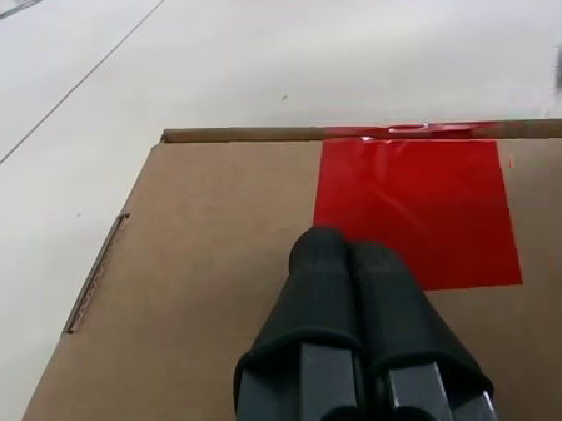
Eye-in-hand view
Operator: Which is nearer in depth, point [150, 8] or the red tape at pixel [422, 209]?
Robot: the red tape at pixel [422, 209]
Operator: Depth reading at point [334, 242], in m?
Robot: 0.098 metres
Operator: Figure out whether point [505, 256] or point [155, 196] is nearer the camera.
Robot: point [505, 256]
